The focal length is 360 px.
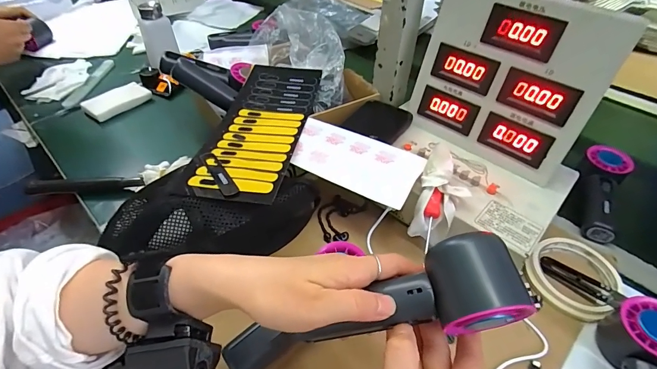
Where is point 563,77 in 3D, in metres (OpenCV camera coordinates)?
(0.253, -0.116, 0.391)

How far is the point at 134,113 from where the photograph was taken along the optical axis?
0.640m

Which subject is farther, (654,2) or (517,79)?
(654,2)

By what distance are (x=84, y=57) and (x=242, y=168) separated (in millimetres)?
597

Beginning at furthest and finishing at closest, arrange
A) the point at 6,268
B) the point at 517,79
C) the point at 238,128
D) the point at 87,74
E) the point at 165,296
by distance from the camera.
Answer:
the point at 87,74, the point at 238,128, the point at 517,79, the point at 6,268, the point at 165,296

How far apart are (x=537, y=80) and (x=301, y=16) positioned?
391mm

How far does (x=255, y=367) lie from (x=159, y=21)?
640 mm

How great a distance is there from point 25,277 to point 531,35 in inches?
20.36

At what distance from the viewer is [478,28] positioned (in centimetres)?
41.8

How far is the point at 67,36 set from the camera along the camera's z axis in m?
0.857

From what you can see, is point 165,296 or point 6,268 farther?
point 6,268

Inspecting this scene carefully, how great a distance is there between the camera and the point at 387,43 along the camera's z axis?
1.623 feet

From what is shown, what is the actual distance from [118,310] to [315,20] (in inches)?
20.20

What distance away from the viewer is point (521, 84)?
416 millimetres

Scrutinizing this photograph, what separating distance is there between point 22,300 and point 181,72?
1.116 ft

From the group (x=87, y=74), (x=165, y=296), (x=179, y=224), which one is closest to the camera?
(x=165, y=296)

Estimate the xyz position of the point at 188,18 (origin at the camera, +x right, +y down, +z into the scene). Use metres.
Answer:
(-0.353, -0.420, 0.918)

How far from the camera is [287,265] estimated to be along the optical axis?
24.3 cm

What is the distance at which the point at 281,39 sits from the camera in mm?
633

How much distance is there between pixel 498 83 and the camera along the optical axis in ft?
1.421

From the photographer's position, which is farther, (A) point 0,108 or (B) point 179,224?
(A) point 0,108

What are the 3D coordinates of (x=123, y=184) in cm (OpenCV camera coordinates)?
(-27.8, 0.0, 49.2)

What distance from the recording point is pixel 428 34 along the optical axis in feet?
1.514
